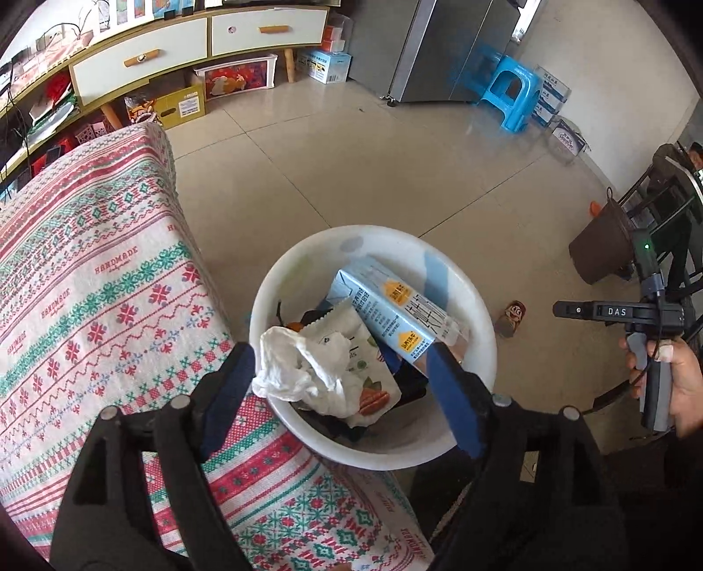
**What's the range from the camera to the milk carton at (390, 307)?**
Looks like 7.7 inches.

**Tell me the distance from the viewpoint to the white bin at (478, 351).**
7.7 inches.

**What depth does the camera see the blue stool at (512, 89) at?**
I'd say 49.8 inches.

**Where along the depth axis is the red can at (512, 316), counting from the camera?**
Looks like 22.5 inches.

